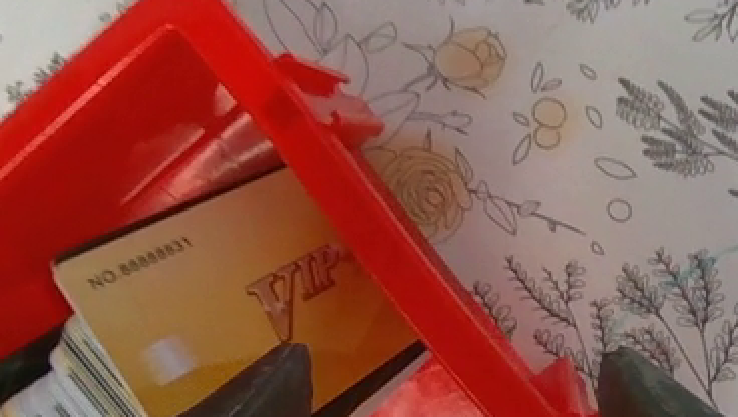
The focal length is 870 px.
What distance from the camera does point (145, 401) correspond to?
6.88 inches

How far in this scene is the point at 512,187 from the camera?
0.237 meters

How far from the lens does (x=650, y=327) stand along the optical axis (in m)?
0.231

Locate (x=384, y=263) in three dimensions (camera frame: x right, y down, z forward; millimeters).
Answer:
(3, 11, 164)

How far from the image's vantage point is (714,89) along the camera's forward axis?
225 mm

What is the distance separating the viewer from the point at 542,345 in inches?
9.35

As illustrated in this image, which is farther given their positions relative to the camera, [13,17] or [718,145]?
[13,17]

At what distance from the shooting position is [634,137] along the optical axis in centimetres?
22.9

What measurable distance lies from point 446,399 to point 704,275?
80 millimetres

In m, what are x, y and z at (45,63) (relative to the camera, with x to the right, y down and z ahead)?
(-0.092, -0.041, 0.261)

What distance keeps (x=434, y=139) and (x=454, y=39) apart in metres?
0.028

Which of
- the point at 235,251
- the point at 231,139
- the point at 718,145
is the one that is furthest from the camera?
the point at 231,139

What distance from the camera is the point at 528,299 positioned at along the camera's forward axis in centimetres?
23.8

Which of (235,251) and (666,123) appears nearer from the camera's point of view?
(235,251)

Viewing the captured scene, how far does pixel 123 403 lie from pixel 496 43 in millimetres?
131

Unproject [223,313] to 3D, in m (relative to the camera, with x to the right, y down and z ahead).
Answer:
(-0.031, 0.023, 0.189)

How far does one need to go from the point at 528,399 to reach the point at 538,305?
0.259 ft

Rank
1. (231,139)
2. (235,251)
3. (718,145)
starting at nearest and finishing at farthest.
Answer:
(235,251), (718,145), (231,139)

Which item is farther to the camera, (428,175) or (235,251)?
(428,175)

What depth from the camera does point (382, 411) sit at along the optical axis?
0.809 feet

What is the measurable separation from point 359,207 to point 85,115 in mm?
59

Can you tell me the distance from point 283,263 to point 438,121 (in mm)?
66

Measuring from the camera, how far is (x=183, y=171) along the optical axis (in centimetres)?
24.9
